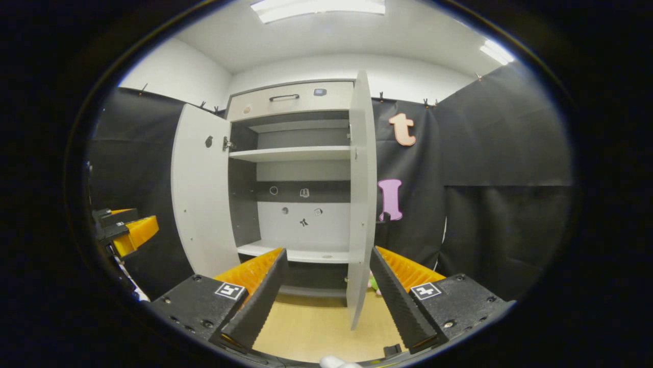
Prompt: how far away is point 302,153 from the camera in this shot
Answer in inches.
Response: approx. 21.9 inches

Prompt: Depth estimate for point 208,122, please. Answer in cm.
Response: approx. 43.4 centimeters

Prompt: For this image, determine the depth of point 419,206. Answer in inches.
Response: approx. 40.4 inches

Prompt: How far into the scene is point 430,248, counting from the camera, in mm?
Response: approx. 1015 millimeters

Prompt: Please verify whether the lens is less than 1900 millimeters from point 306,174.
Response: yes

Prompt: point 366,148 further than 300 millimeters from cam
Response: no

